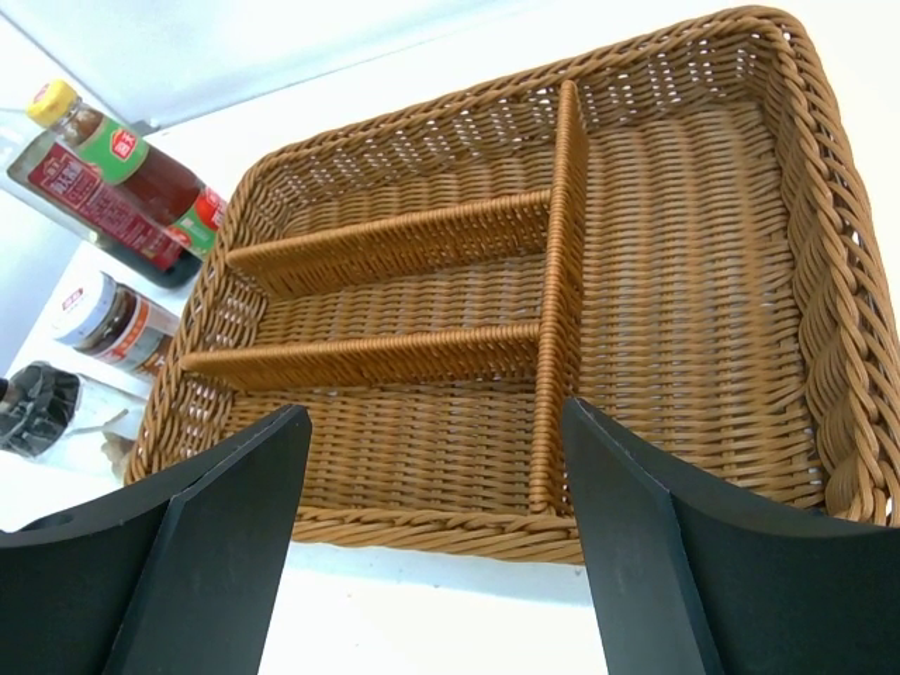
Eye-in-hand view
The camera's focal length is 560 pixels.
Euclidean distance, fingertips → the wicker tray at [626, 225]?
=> 22.8 centimeters, roughly.
